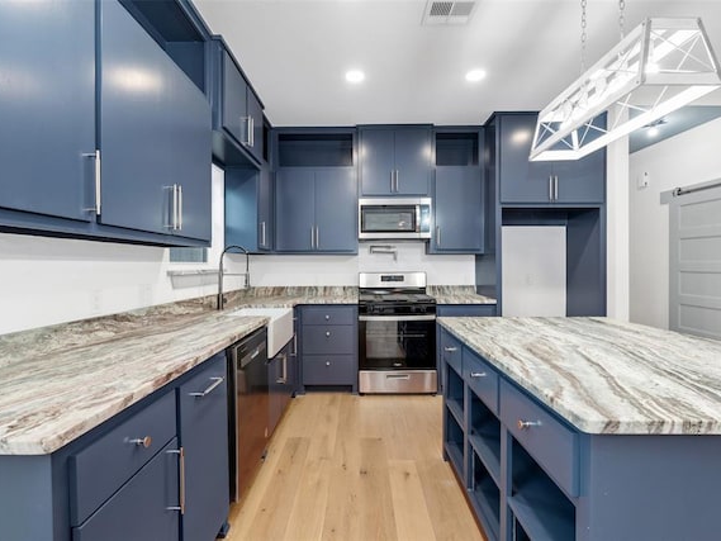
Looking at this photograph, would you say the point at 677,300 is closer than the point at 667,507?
No

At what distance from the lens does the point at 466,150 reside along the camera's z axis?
3925 mm

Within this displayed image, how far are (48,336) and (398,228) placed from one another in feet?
9.01

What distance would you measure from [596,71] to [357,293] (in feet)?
8.90

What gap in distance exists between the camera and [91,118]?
3.68 ft

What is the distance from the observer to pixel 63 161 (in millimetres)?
1017

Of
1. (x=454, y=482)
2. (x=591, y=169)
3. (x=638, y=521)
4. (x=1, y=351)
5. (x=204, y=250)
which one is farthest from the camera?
(x=591, y=169)

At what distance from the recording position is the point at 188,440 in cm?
121

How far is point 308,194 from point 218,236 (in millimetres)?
995

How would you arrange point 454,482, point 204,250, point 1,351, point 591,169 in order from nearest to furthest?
point 1,351 < point 454,482 < point 204,250 < point 591,169

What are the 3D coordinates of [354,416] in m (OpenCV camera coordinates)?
(-0.05, 1.19, 2.85)

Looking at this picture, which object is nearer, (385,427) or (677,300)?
(385,427)

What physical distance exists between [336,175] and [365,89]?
0.94m

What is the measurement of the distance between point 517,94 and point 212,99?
238cm

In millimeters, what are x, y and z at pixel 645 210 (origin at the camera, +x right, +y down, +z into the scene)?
(3329, -697, 4132)

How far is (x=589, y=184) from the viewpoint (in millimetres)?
3309

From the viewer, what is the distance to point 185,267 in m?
2.48

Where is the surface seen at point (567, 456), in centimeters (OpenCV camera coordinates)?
(52, 47, 88)

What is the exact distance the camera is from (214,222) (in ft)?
9.82

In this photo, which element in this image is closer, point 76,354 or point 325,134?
point 76,354

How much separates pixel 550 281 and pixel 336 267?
91.8 inches

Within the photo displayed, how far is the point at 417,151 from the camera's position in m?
3.51

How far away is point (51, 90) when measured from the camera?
3.20 ft
